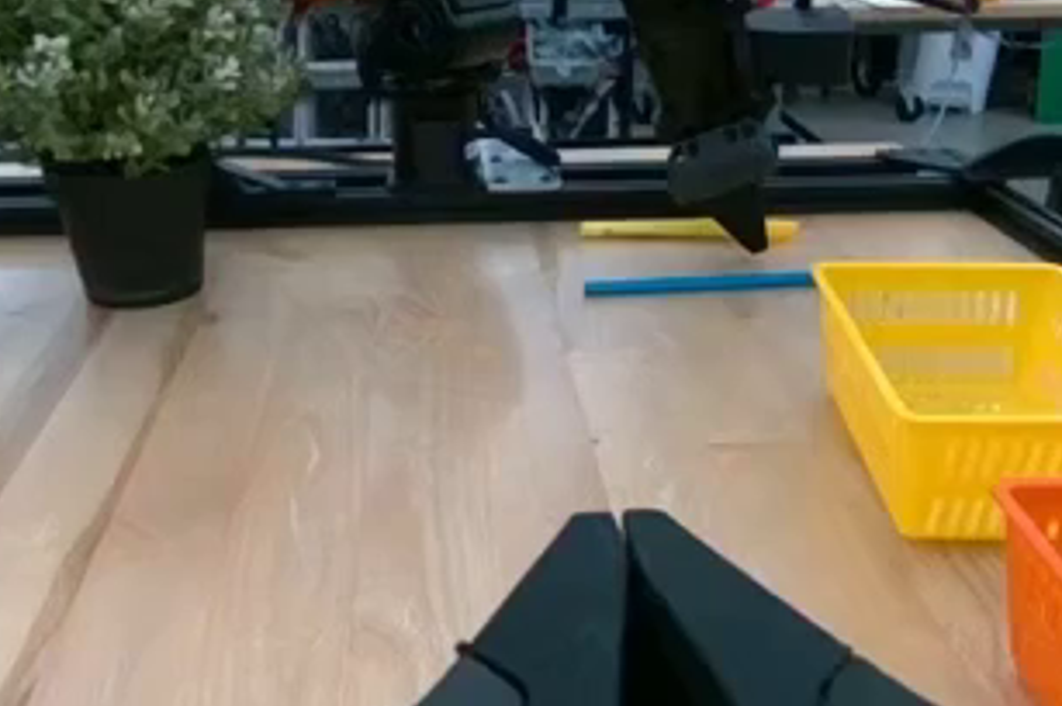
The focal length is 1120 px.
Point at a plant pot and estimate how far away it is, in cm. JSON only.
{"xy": [136, 219], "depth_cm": 57.4}
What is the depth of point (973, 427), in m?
0.368
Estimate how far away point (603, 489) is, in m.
0.435
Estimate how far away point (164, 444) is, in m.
0.472
